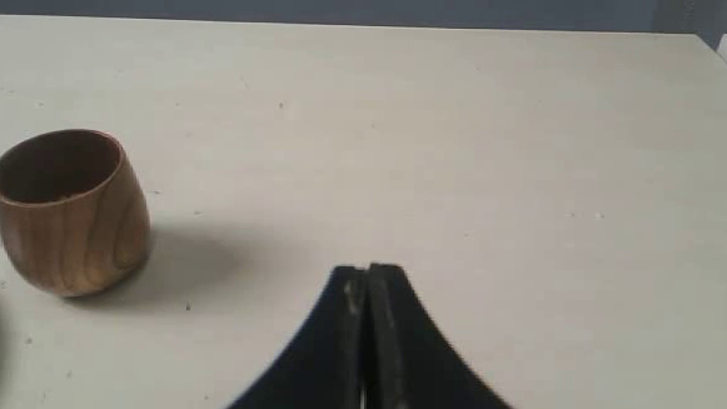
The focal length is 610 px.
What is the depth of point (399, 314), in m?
0.094
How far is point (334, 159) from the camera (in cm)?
47.5
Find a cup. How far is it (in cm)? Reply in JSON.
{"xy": [69, 204], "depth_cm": 30.7}
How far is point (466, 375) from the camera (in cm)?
7.9
